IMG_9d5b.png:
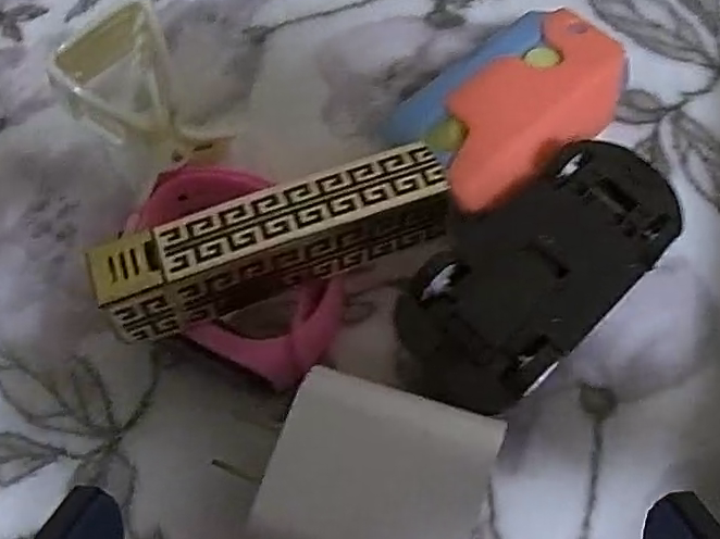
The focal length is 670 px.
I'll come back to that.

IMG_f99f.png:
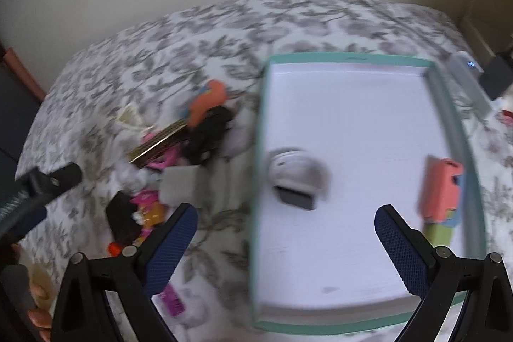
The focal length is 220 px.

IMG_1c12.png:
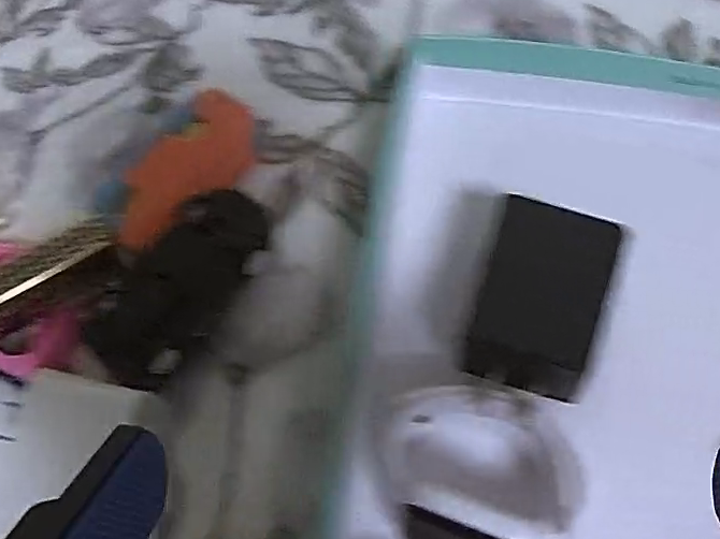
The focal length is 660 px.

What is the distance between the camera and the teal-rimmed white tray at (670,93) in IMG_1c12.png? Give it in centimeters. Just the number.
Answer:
24.8
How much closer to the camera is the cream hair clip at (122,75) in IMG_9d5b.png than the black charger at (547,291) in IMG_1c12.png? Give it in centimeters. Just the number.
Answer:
3.5
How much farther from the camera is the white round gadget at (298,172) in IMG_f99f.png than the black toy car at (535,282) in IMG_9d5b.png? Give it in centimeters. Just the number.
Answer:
7.3
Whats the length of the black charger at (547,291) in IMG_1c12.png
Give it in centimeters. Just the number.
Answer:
5.7
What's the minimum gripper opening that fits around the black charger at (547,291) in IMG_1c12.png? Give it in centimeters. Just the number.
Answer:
3.7
